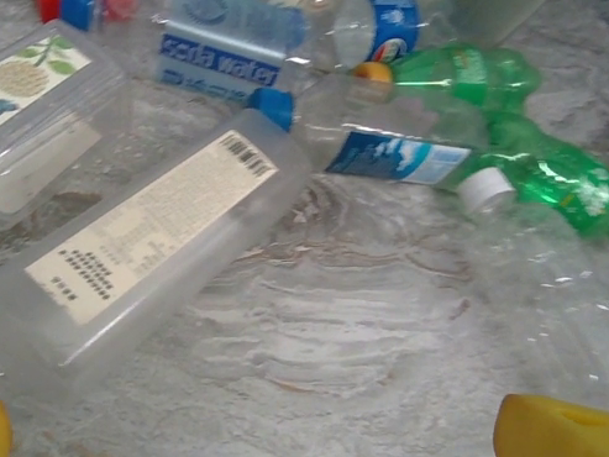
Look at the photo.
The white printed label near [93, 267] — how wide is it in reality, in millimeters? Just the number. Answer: 31
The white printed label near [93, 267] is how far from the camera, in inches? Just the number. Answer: 7.7
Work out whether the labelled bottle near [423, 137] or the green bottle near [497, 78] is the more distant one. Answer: green bottle
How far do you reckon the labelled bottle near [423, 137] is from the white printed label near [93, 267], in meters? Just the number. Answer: 0.221
